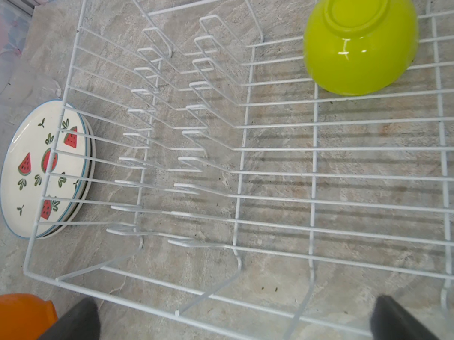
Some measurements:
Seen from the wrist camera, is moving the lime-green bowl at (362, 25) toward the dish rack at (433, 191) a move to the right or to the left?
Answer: right
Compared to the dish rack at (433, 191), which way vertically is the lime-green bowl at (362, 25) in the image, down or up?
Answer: up
